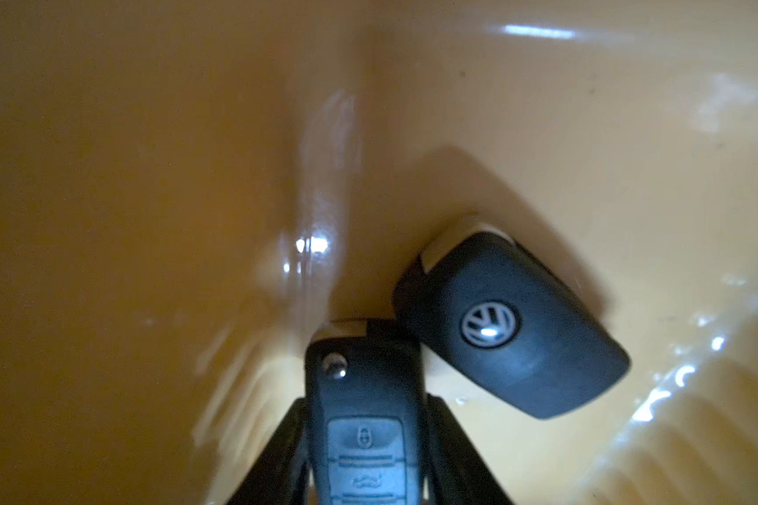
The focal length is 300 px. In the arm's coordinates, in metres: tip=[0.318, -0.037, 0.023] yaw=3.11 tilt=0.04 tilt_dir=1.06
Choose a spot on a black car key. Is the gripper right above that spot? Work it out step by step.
Black car key: pixel (364, 433)
Spot straight below the gripper: (362, 410)
Offset right in the image ≈ 0.001 m
Offset up in the image ≈ 0.011 m (measured in the arm's xy plane; from this camera angle, the point appears below the landing spot)
Image right, in the arm's axes = (cos(yaw), sin(yaw)) = (cos(3.11), sin(3.11)) = (-1.000, 0.032)
Image up, in the arm's axes = (-sin(yaw), cos(yaw)) = (-0.032, -1.000)
Move = offset right · image right + offset up · image up = 0.001 · (-1.000, 0.032) + 0.011 · (-0.032, -1.000) = (-0.001, -0.011) m
New position = tip + move = (0.318, -0.037) + (-0.001, -0.011) = (0.317, -0.048) m
Distance to move = √((-0.001)² + (-0.011)²) = 0.011 m
Lined up (within 0.02 m)? 0.011 < 0.02, so yes
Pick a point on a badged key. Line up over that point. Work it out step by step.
Badged key: pixel (511, 327)
Spot straight below the gripper: (362, 410)
Offset right in the image ≈ 0.039 m
Offset up in the image ≈ 0.034 m
Image right, in the arm's axes = (cos(yaw), sin(yaw)) = (cos(3.11), sin(3.11)) = (-1.000, 0.032)
Image up, in the arm's axes = (-sin(yaw), cos(yaw)) = (-0.032, -1.000)
Move = offset right · image right + offset up · image up = 0.039 · (-1.000, 0.032) + 0.034 · (-0.032, -1.000) = (-0.040, -0.033) m
New position = tip + move = (0.318, -0.037) + (-0.040, -0.033) = (0.278, -0.070) m
Distance to move = √((-0.040)² + (-0.033)²) = 0.052 m
Lined up to begin with (within 0.02 m)? 0.052 ≥ 0.02, so no
